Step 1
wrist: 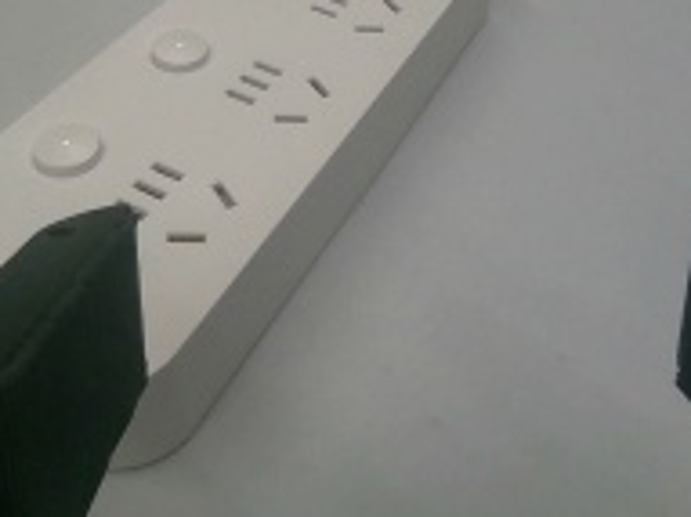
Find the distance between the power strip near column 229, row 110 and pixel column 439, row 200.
6.5cm

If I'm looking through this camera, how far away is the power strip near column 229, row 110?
18.3cm

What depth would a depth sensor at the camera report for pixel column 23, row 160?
16.7cm

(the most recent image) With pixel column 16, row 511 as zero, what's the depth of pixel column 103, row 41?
17.7cm

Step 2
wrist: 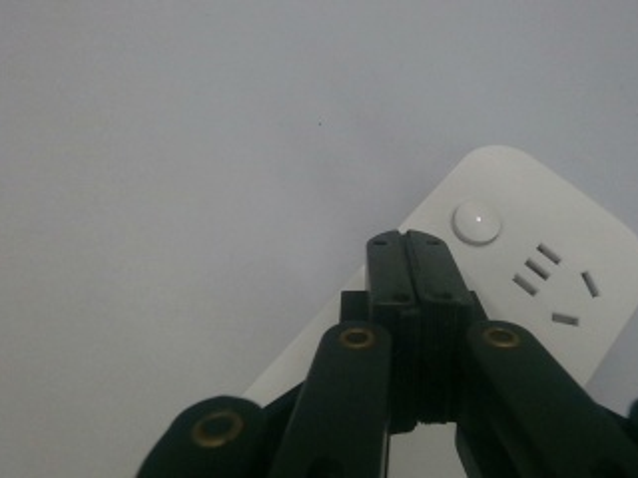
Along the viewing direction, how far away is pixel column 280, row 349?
14.9cm

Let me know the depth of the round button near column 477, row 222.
12.6cm

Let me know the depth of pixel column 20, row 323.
15.7cm

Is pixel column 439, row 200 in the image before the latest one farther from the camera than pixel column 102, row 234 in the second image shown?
Yep

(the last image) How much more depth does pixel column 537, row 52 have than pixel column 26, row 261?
2.6cm

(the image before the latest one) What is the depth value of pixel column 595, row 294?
20.0cm

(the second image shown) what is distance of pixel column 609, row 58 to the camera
18.8cm

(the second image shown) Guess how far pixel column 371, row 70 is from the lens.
18.9cm

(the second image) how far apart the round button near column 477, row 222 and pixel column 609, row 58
13.2cm

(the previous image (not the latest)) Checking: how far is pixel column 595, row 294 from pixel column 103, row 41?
16.6cm

